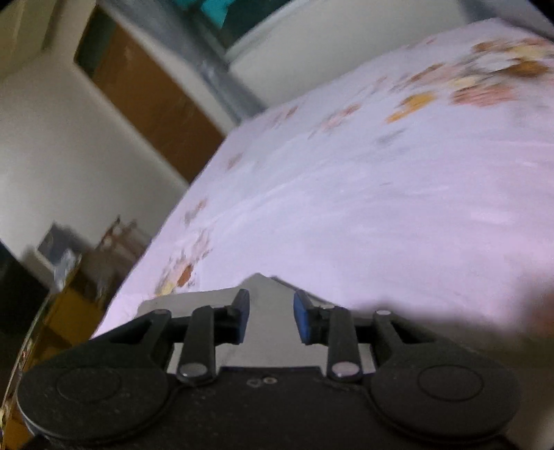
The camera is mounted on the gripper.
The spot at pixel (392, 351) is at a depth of sixty-two millimetres.
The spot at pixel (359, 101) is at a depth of five hundred twenty-nine millimetres.
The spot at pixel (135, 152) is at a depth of two thousand two hundred one millimetres.
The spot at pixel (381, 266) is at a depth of two hundred twenty-five millimetres.
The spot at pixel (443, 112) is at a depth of two hundred ninety-nine millimetres.
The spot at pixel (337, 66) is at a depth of one thousand two hundred eighty-two millimetres.
